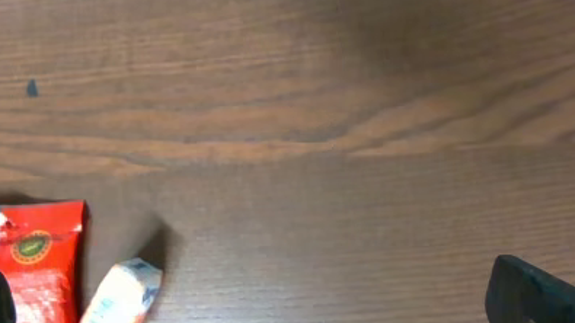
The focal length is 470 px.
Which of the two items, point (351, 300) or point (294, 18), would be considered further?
point (294, 18)

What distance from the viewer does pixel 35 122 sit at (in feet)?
1.220

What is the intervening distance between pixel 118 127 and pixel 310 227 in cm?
17.0

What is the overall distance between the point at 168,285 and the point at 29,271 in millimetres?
98

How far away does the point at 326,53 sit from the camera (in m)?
0.367

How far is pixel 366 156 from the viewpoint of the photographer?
355mm

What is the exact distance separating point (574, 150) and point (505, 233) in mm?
76

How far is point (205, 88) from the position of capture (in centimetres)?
36.8

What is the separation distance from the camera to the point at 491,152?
0.351 metres

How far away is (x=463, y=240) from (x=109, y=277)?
241mm

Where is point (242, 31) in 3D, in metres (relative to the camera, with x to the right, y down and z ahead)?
(-0.037, -0.105, 0.373)

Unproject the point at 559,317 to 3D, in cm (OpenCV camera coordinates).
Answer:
(4.3, 2.5, 8.1)

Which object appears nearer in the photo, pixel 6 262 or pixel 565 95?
pixel 6 262

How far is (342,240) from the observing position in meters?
0.348

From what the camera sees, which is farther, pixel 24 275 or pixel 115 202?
pixel 115 202

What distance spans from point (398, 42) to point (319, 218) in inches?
5.76

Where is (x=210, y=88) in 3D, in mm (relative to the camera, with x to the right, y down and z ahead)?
(-62, -58, 368)

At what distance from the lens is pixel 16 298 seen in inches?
12.50

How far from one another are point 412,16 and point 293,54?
95mm

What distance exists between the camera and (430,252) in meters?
0.344

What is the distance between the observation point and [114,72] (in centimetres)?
37.4
